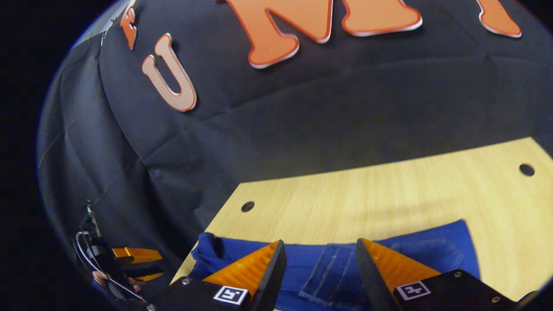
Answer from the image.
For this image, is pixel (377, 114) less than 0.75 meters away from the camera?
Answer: Yep
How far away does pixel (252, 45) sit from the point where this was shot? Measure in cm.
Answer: 34.1 centimeters, roughly.
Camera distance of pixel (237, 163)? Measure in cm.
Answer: Somewhere near 69.2 centimeters.
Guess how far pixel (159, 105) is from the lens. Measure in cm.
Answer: Maybe 60.0 centimeters.
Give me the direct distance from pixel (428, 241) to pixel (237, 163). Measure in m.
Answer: Best guess: 0.641 meters.
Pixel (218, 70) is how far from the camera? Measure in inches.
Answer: About 16.4 inches.
